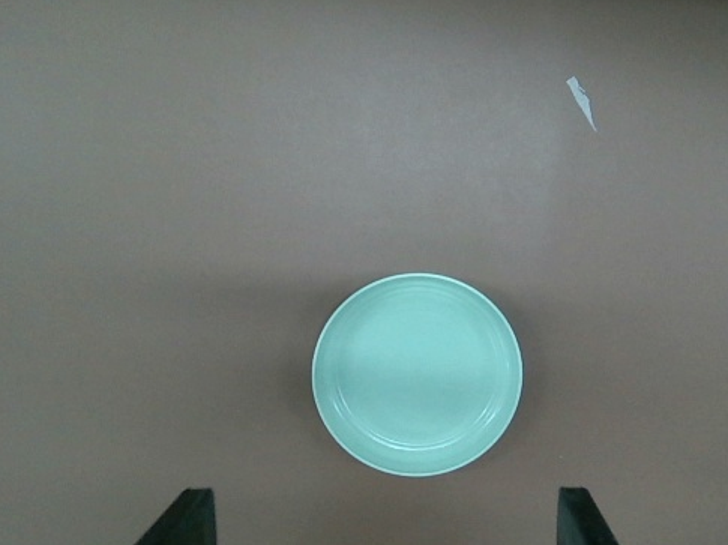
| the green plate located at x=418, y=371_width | 7.7 inches |
